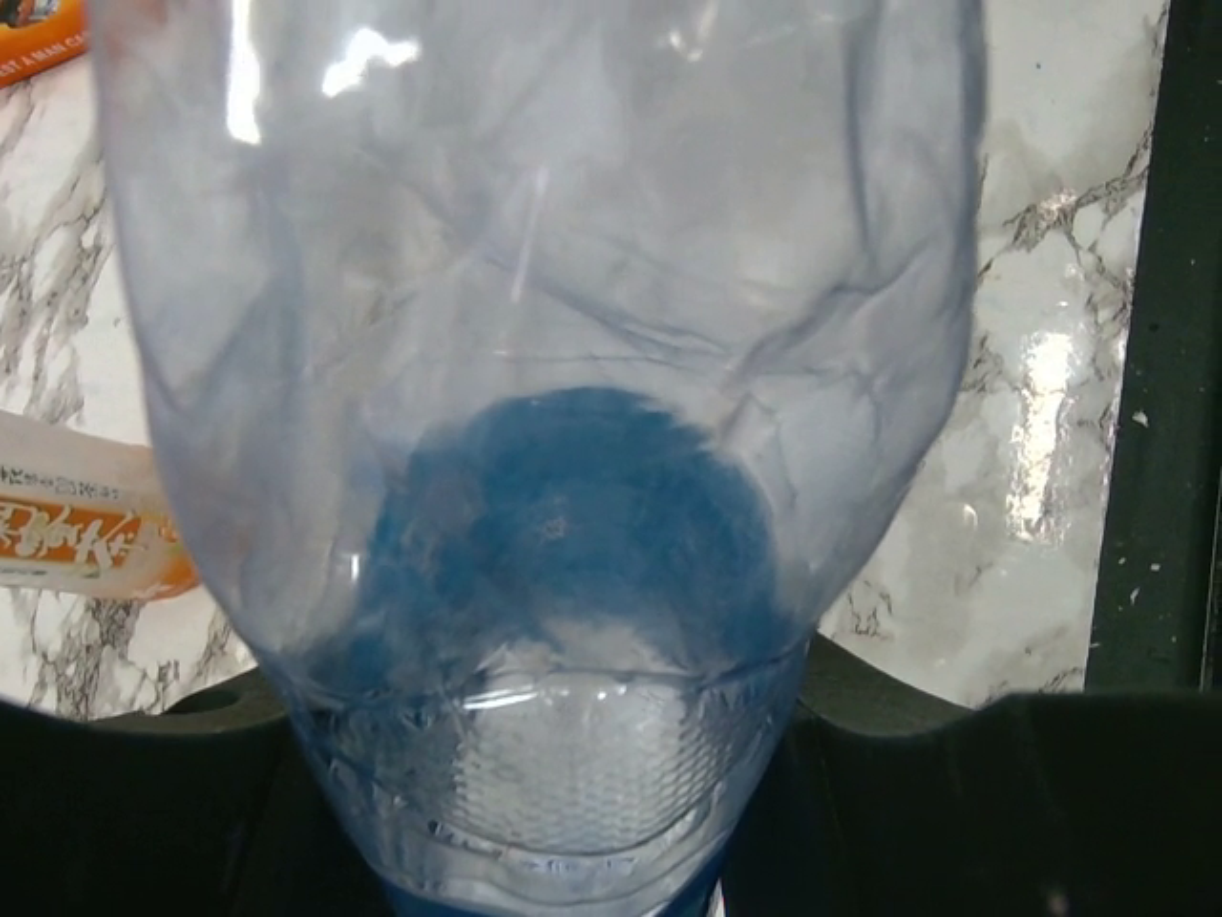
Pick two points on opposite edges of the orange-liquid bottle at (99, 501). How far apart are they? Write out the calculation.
True span ~ 6.2 cm
Endpoints: (99, 438), (99, 597)
Apparent span = 597 - 438 = 159 px
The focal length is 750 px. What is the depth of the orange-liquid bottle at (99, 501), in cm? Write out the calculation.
Depth = focal length * true span / apparent span = 750 * 6.2 / 159 = 29.2 cm
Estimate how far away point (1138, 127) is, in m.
0.274
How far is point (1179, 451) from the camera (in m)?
0.252
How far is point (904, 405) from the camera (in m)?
0.282
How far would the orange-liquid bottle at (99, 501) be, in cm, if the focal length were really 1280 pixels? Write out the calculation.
Depth = focal length * true span / apparent span = 1280 * 6.2 / 159 = 49.9 cm
